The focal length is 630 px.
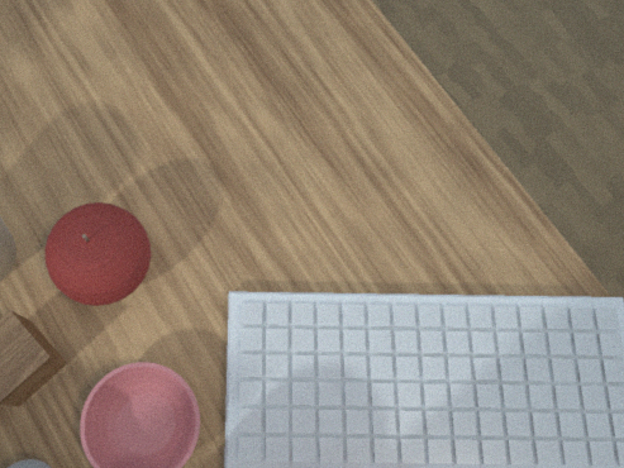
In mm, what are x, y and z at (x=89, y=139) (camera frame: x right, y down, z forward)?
(-188, -80, 516)

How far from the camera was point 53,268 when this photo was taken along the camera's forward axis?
1.392 feet

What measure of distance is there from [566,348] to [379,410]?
0.148 metres

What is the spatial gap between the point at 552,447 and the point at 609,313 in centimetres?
11.1

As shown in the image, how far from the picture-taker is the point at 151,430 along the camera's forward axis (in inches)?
17.74

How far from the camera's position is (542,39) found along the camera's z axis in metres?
1.596

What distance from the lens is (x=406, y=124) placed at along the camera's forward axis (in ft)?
1.801

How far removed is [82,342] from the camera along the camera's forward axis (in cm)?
46.7

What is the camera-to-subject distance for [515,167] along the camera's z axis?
148.5 centimetres

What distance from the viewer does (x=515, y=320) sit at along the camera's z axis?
0.489 meters

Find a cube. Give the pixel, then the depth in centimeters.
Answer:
(12, 359), 41.6 centimeters

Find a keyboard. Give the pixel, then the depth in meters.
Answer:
[432,387], 0.468 meters

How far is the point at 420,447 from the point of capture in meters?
0.455

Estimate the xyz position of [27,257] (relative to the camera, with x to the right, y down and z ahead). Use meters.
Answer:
(-0.225, 0.019, 0.482)

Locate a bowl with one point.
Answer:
(139,425)
